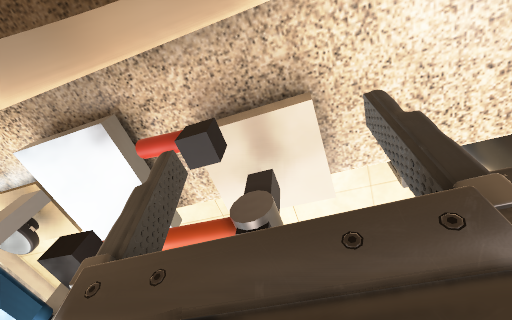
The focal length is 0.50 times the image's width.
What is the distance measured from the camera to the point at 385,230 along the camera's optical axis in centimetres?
5.9

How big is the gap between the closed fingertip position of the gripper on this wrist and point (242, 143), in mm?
144

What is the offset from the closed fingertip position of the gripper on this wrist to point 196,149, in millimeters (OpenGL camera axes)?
(-53, -5, -53)

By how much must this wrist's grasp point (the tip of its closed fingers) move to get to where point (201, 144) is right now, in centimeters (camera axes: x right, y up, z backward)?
(-4.8, -0.1, -5.1)

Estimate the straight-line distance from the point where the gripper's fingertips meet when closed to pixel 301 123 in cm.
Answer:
13.3

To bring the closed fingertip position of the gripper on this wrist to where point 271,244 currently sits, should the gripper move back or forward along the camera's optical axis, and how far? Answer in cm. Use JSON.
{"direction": "back", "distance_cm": 8.8}

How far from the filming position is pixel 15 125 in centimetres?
36.0

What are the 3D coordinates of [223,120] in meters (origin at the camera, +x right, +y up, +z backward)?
(-0.037, 0.045, -0.302)

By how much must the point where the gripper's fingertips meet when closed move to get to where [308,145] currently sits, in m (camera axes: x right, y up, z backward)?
(0.052, 0.003, -0.136)

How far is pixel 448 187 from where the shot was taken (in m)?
0.078

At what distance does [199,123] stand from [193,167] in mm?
38

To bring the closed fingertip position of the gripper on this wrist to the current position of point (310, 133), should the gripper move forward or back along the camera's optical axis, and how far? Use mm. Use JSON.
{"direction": "forward", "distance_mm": 128}

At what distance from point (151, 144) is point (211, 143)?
77mm

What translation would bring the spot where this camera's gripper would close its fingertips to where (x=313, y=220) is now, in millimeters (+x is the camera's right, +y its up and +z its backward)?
(9, -29, 86)

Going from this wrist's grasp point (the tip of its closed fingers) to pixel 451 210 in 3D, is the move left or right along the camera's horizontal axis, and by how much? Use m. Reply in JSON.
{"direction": "right", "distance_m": 0.037}

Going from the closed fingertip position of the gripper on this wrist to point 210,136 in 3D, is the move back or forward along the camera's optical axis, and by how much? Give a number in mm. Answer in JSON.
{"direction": "forward", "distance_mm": 50}

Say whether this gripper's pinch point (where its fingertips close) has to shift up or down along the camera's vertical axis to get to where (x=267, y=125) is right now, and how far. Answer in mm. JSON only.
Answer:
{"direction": "up", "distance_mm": 24}

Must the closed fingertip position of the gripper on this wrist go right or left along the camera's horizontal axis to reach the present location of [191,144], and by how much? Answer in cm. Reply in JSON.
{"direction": "left", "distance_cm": 5.6}

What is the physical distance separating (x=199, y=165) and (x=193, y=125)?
0.116 feet

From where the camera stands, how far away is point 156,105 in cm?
32.4
